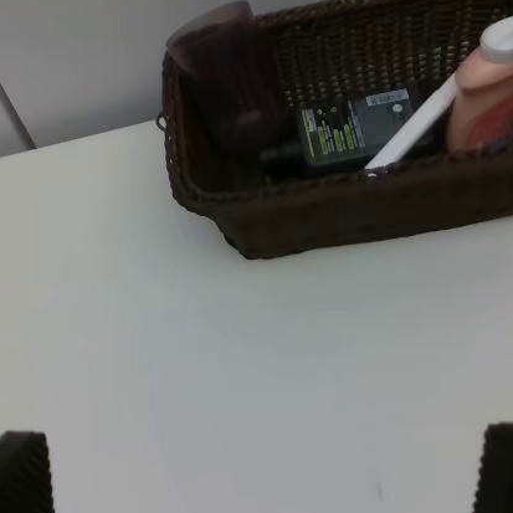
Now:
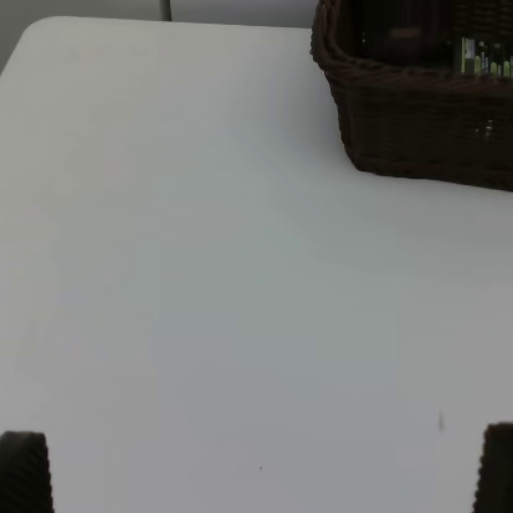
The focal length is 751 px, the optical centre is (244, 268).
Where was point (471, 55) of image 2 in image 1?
[313, 127]
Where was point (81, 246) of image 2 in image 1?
[29, 420]
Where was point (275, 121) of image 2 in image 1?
[162, 229]
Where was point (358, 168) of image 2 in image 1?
[246, 257]
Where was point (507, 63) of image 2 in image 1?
[347, 127]
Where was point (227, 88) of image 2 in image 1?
[109, 207]
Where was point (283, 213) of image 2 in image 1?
[196, 325]
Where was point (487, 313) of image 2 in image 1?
[392, 372]
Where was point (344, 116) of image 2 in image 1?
[221, 227]
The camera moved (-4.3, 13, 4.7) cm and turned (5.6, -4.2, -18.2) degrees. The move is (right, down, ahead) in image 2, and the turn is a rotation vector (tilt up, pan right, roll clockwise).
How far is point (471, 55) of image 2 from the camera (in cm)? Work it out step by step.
Same point in image 1: (313, 127)
Lens distortion: small
Corrected for the turn = (313, 127) rotated by (-5.6, 4.2, 18.2) degrees = (396, 237)
Parallax in y = 237 - 55 = 182 px
Pixels from centre = 237 - 268 = -31 px
Depth = (focal length · move down - pixels from centre · move ahead) / parallax = (751 · 13 - (-31) · 4.7) / 182 = (9763 - (-145.7)) / 182 = 9908.7 / 182 = 54.4 cm
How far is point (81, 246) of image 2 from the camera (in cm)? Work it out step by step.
Same point in image 1: (29, 420)
Lens distortion: small
Corrected for the turn = (29, 420) rotated by (-5.6, 4.2, 18.2) degrees = (35, 426)
Parallax in y = 426 - 246 = 180 px
Pixels from centre = 426 - 268 = 158 px
Depth = (focal length · move down - pixels from centre · move ahead) / parallax = (751 · 13 - 158 · 4.7) / 180 = (9763 - 742.6) / 180 = 9020.4 / 180 = 50.1 cm
